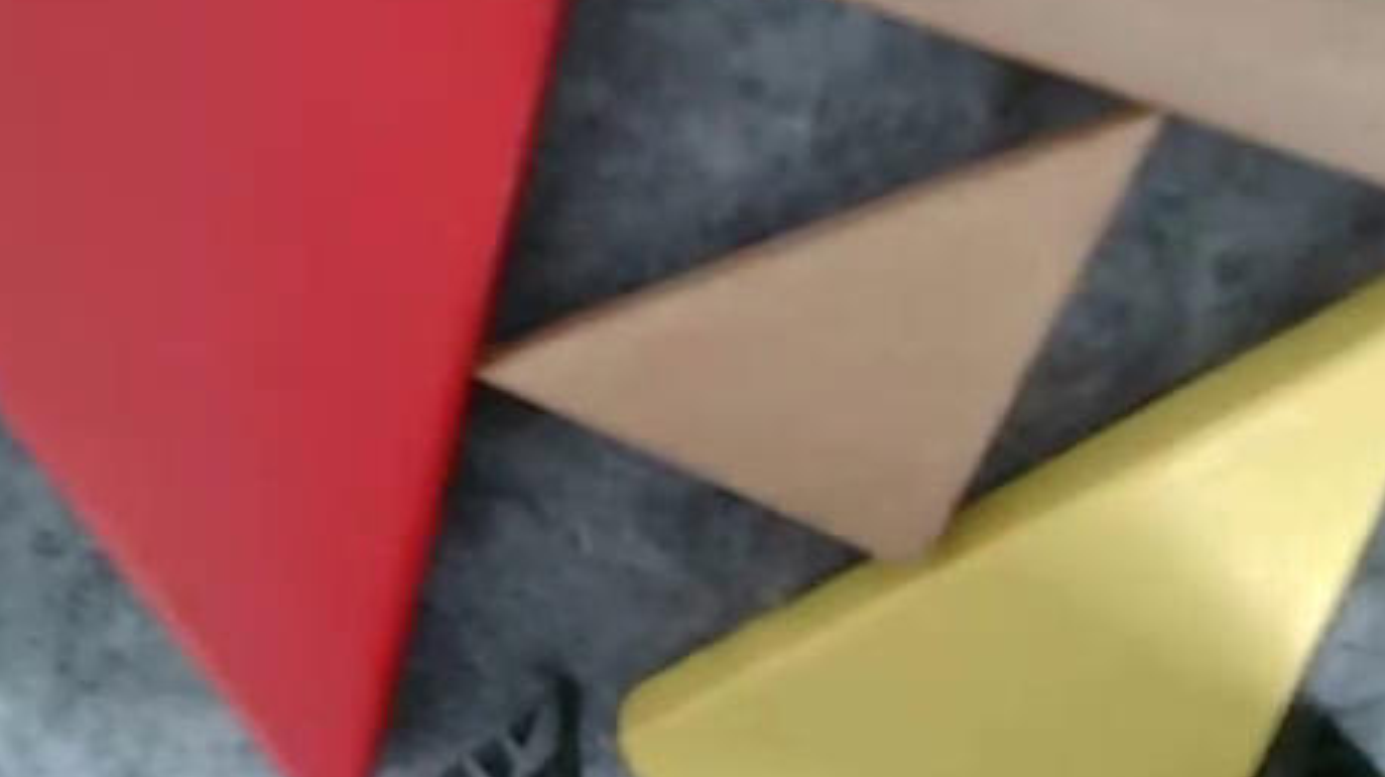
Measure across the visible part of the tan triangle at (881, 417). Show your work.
True span ≈ 2.6 cm
Endpoints: (811, 227), (927, 541)
Span in the image = √((927 - 811)² + (541 - 227)²) = 335 px
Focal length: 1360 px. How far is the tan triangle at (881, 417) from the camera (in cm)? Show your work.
Distance from the camera = focal length × true span / span in the image = 1360 × 2.6 / 335 = 10.6 cm
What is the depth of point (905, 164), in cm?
10.0
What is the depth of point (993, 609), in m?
0.109
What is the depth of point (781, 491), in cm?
10.3
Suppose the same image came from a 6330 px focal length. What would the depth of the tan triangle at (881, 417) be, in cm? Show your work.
Distance from the camera = focal length × true span / span in the image = 6330 × 2.6 / 335 = 49.1 cm
